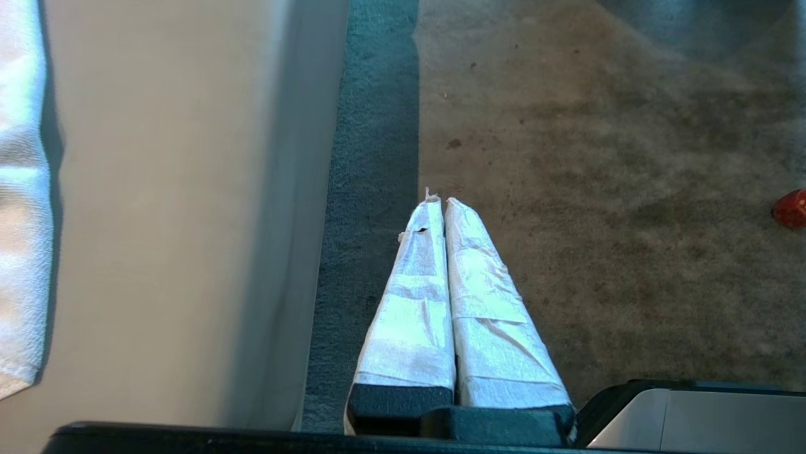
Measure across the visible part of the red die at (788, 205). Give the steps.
Real span ≈ 5.9 cm
Edges: (788, 193), (788, 227)
Span in the image = 227 - 193 = 34 px
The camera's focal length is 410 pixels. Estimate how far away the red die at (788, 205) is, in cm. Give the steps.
Distance = focal length * real span / span in the image = 410 * 5.9 / 34 = 71.1 cm
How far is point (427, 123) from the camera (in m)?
0.790
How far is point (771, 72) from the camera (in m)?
0.815
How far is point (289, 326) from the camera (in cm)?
35.0
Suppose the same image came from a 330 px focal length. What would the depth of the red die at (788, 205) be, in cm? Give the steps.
Distance = focal length * real span / span in the image = 330 * 5.9 / 34 = 57.3 cm
